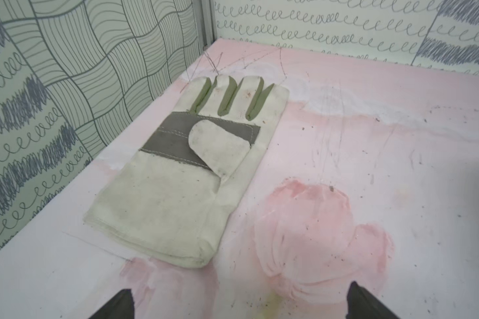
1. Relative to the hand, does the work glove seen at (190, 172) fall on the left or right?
Left.
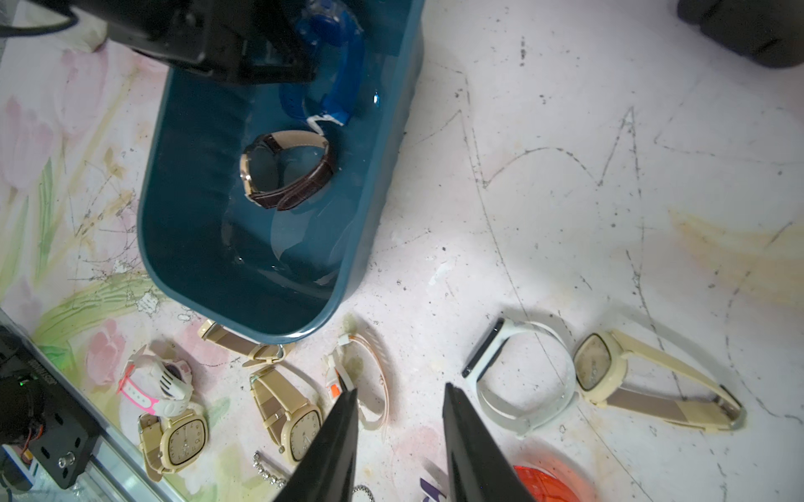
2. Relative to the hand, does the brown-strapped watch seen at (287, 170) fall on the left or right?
Left.
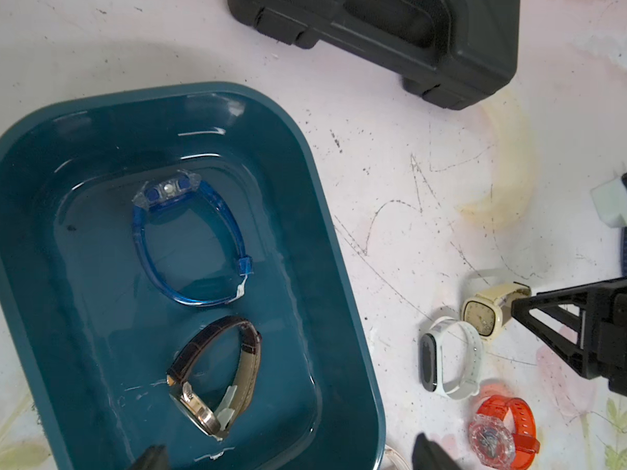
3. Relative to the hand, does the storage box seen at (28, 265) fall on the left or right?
Left.
